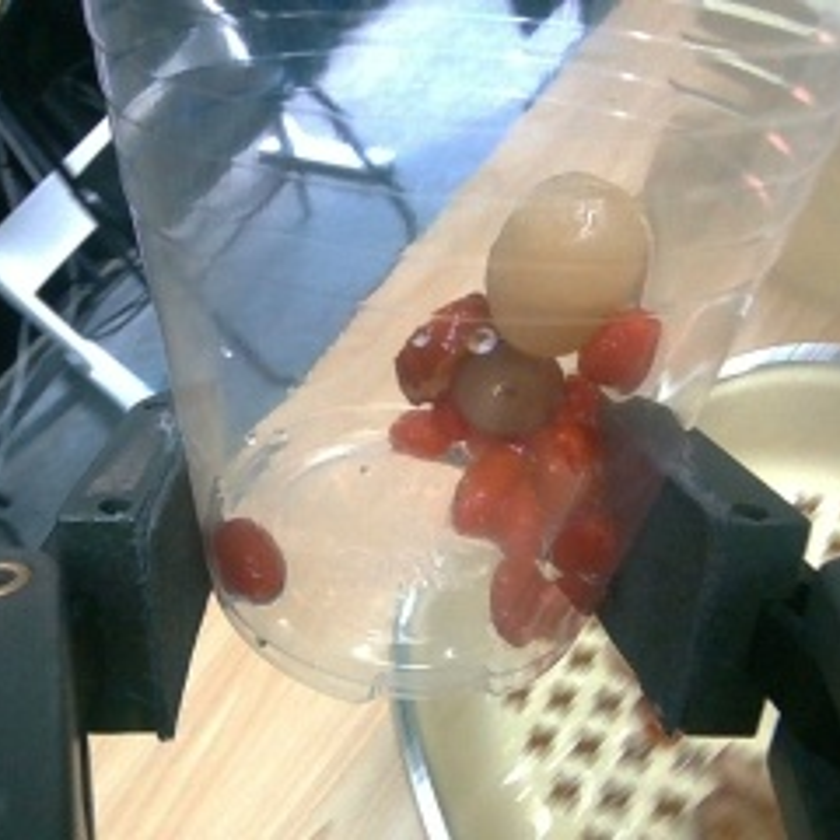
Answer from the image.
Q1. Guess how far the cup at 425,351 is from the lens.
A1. Around 6.8cm.

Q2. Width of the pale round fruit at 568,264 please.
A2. Around 1.5cm.

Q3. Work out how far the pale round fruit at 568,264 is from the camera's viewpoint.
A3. Around 6.2cm.

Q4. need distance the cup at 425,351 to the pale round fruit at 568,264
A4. Around 1.4cm.

